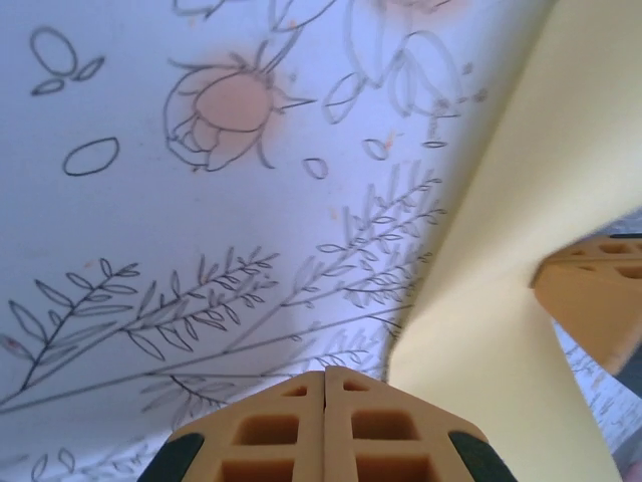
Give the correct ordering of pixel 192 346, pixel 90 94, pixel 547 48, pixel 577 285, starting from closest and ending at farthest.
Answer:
1. pixel 90 94
2. pixel 192 346
3. pixel 547 48
4. pixel 577 285

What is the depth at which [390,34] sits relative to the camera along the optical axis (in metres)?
0.078

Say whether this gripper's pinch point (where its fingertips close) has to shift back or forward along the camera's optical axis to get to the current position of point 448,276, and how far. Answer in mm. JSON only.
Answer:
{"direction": "forward", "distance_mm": 26}

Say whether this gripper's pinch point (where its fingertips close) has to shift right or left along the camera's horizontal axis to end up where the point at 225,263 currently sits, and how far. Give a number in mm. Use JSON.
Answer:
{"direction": "left", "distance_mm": 20}

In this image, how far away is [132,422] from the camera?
0.080 m

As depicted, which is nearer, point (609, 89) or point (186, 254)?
point (186, 254)

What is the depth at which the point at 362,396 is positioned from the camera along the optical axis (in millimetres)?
76

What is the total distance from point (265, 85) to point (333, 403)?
0.191ft

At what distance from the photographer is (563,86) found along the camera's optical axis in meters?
0.106

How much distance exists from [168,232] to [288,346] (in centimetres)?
4.3

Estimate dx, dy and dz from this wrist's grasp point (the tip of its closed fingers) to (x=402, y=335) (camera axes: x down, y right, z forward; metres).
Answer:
(-0.006, 0.025, 0.028)

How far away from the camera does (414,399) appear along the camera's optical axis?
7.4cm

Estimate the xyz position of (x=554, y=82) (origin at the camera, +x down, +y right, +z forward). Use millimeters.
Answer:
(-43, 65, 106)

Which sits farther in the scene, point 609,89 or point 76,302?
point 609,89

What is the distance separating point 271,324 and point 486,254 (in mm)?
71

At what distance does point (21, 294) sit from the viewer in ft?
0.197

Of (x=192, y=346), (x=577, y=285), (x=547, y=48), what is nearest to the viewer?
(x=192, y=346)

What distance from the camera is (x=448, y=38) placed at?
0.086 m

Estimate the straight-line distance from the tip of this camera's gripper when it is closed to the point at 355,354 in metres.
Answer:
0.022

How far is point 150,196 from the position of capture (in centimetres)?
6.5

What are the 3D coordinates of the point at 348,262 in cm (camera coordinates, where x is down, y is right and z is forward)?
(0.5, 0.8, 9.7)

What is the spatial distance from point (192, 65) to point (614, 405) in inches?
18.35

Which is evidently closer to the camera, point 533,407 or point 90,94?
point 90,94

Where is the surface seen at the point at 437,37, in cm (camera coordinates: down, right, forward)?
(-4.4, 2.6, 8.4)

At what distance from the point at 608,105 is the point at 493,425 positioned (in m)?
0.116

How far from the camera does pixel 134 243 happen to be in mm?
66

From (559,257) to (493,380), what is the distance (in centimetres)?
5.5
